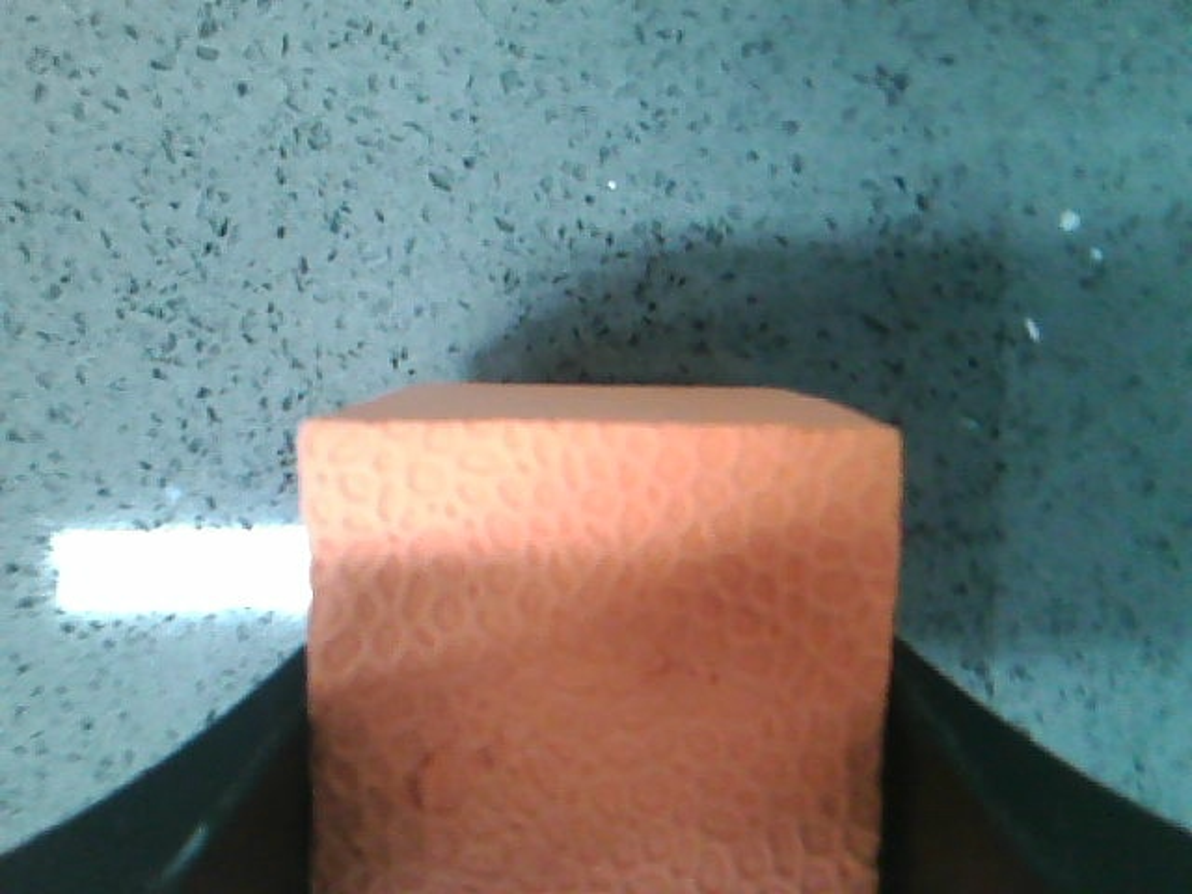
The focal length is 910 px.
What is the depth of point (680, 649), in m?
0.092
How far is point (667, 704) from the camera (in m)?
0.092
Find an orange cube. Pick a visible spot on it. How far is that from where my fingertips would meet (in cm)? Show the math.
Where the fingertips would meet: at (613, 677), depth ≈ 11.7 cm
Orange cube: at (602, 613), depth ≈ 9.1 cm
Forward = object depth − fingertip depth = 9.1 − 11.7 = -2.6 cm
Right of the fingertips ≈ -0.2 cm
Down from the fingertips ≈ -1.3 cm
Straight-line distance = √(forward² + right² + down²) = √((-2.6)² + (-0.2)² + (-1.3)²) = 2.9 cm
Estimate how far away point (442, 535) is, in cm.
9.1
